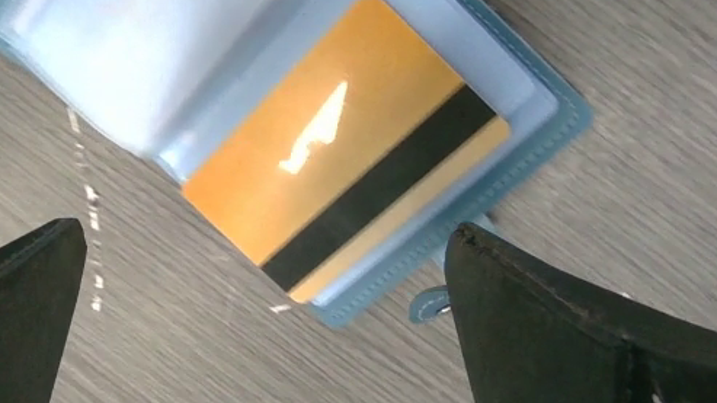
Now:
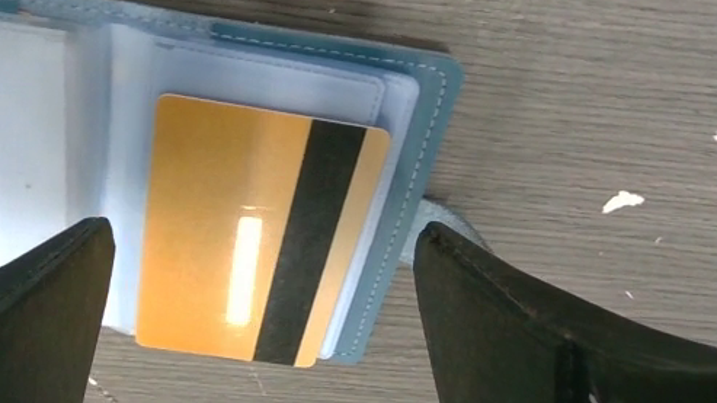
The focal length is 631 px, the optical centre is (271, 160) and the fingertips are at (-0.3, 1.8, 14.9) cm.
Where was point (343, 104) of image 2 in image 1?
[495, 85]
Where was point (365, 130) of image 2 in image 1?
[495, 117]
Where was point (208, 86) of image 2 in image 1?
[408, 7]
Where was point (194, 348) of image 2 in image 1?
[219, 220]
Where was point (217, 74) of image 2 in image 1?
[422, 3]
